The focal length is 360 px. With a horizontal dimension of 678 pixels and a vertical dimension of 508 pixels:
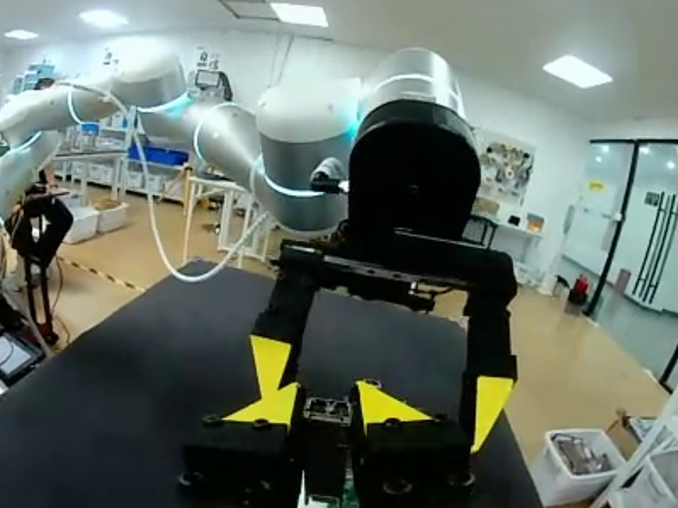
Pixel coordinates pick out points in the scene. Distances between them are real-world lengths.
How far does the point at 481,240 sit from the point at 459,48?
2333mm

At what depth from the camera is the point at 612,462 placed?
0.996 metres

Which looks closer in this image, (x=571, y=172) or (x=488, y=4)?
(x=488, y=4)

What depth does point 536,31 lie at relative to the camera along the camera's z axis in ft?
7.735

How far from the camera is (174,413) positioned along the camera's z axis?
0.369 meters

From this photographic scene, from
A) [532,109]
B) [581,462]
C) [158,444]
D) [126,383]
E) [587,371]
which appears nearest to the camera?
[158,444]

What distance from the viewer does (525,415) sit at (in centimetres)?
161.4

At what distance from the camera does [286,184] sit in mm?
361

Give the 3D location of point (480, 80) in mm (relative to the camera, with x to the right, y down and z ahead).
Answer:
(1742, -2153, 3842)

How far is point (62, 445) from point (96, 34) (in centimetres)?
622.3

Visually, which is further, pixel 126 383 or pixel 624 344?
pixel 624 344

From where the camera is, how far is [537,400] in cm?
176.2

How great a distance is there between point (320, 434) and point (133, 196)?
499.8 centimetres

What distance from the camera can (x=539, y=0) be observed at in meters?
1.874

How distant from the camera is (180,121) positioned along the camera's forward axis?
1.653ft

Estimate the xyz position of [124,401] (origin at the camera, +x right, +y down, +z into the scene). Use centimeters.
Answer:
(-26.2, 18.0, 35.7)

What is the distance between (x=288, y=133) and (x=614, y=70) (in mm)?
3723

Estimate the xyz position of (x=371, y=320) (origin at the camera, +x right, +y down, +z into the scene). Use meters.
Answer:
(0.069, 0.142, 0.759)

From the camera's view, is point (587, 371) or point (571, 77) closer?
point (587, 371)

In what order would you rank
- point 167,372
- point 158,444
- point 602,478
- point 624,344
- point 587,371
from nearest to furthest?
point 158,444 → point 167,372 → point 602,478 → point 587,371 → point 624,344

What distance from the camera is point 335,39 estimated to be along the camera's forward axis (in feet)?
12.745

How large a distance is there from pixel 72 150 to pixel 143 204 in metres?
1.445

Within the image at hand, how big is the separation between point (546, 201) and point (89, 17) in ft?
21.847
